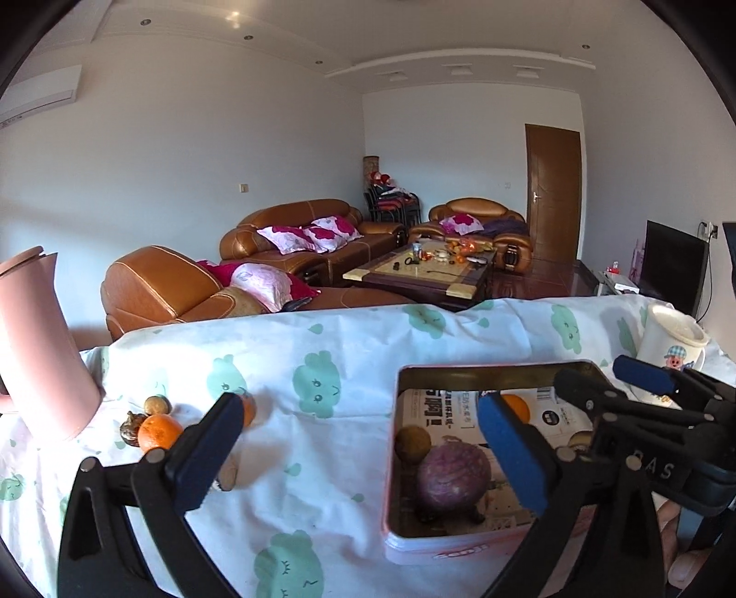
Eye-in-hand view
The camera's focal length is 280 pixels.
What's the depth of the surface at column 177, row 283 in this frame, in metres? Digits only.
0.951
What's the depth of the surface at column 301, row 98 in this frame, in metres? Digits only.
2.735
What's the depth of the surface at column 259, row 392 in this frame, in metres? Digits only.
0.251
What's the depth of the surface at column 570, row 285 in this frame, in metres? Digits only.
2.705
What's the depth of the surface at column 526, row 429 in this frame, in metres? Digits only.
0.075
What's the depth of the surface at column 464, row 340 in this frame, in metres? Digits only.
0.256
